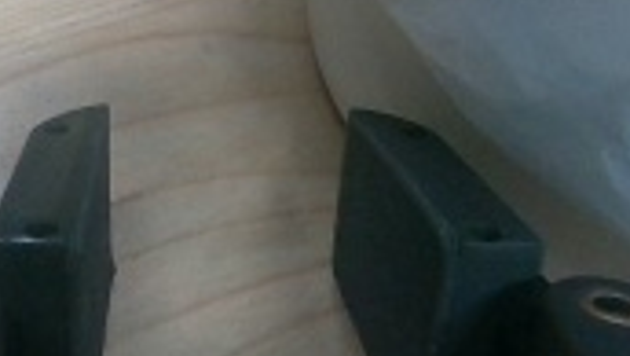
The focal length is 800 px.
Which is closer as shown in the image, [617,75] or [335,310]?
[617,75]

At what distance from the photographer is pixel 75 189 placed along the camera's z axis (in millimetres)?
77

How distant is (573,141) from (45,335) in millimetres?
54

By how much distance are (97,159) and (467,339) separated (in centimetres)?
4.2

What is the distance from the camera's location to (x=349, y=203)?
0.099 metres

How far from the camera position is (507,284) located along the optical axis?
80mm

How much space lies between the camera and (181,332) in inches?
4.29

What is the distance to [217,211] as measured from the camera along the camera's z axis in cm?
11.9

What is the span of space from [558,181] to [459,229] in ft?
0.050

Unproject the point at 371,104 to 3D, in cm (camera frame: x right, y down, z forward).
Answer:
(0.7, -1.0, 10.9)

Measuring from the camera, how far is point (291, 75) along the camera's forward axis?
0.135 m

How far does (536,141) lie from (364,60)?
0.028 meters

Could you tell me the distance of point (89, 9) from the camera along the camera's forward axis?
0.125m

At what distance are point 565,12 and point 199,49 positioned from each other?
0.061 meters

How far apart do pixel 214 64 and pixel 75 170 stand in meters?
0.053

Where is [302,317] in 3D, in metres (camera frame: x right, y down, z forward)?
(-0.002, 0.020, 0.117)

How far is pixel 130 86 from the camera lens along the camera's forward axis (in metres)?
0.122

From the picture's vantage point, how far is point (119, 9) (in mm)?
128

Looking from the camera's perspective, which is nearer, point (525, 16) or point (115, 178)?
point (525, 16)

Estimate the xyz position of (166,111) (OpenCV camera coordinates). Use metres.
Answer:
(-0.023, -0.010, 0.123)

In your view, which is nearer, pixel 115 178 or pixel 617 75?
pixel 617 75
